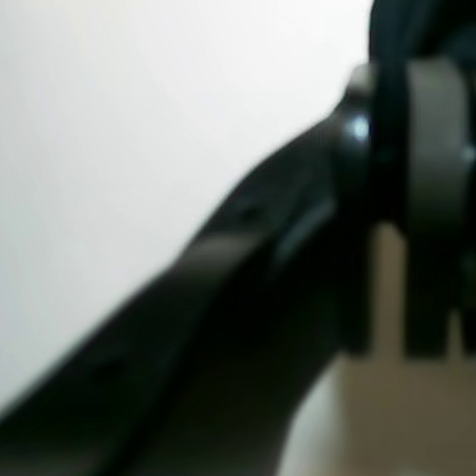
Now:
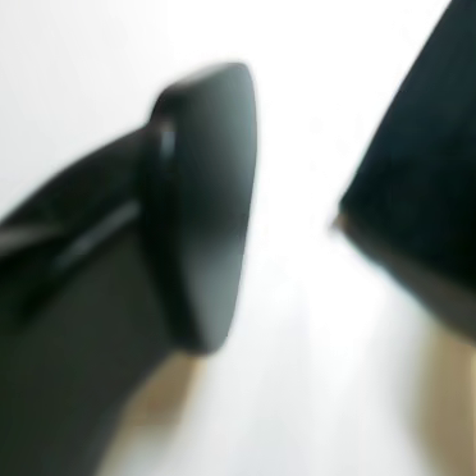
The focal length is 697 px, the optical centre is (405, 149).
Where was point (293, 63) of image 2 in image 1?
out of view
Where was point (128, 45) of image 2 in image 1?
out of view
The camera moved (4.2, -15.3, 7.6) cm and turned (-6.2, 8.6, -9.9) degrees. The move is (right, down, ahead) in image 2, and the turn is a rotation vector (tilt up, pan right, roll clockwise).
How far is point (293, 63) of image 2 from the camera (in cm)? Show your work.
In image 1: out of view, so can't triangulate
Depth ≈ 16.6 cm
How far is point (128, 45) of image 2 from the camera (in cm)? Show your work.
In image 1: out of view, so can't triangulate
Depth ≈ 16.1 cm
